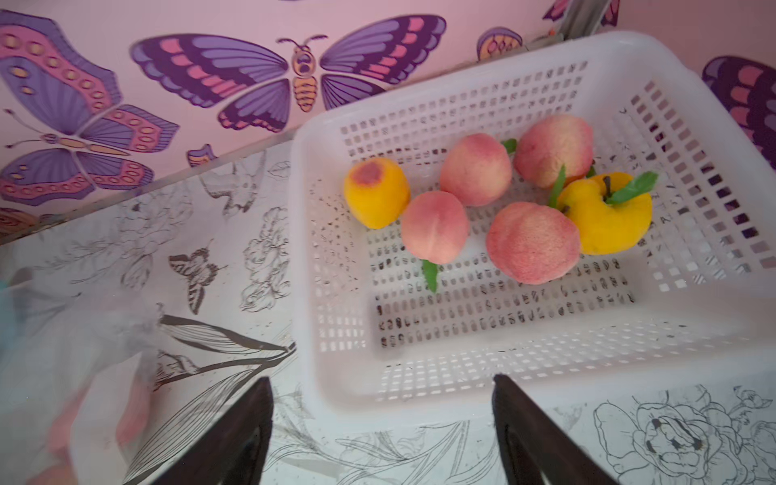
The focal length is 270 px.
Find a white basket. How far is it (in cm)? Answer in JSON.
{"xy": [621, 329], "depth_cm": 23.9}
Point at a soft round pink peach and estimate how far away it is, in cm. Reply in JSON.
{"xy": [532, 241], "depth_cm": 23.0}
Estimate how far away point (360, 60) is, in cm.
37.8
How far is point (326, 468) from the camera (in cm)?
26.8
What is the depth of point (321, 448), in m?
0.275
